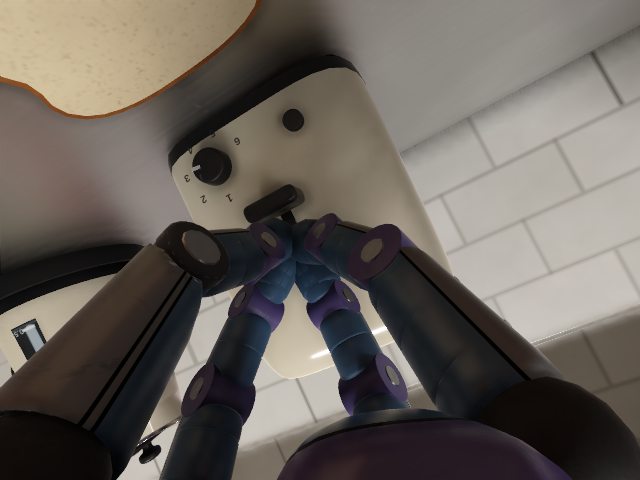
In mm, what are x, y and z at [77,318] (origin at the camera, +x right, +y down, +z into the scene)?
(-47, 15, 64)

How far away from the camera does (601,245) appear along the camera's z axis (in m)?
0.526

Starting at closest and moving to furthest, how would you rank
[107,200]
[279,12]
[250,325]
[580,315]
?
[250,325] < [279,12] < [107,200] < [580,315]

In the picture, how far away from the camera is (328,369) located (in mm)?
637

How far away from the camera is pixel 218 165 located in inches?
7.98

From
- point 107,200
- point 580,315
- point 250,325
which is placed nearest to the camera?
point 250,325

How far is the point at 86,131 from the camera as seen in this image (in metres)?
0.185

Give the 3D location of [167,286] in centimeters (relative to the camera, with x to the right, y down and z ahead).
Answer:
(-3.6, 1.1, 7.6)

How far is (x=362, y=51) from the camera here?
0.767 ft

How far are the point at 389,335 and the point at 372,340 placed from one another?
62mm

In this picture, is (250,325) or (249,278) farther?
(250,325)

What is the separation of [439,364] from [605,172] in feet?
2.117

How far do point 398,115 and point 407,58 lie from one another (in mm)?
126

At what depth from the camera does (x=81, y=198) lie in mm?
251

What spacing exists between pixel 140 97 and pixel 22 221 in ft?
0.550

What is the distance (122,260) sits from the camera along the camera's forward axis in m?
0.372

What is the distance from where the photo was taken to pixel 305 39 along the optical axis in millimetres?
195

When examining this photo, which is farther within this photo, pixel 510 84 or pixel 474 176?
pixel 474 176

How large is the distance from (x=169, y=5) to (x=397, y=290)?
13.4 cm

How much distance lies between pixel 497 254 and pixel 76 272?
603 mm

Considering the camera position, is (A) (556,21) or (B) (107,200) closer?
(B) (107,200)

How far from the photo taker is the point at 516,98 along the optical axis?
549 mm

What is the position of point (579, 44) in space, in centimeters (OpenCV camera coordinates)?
(36.4, -27.4, 45.7)
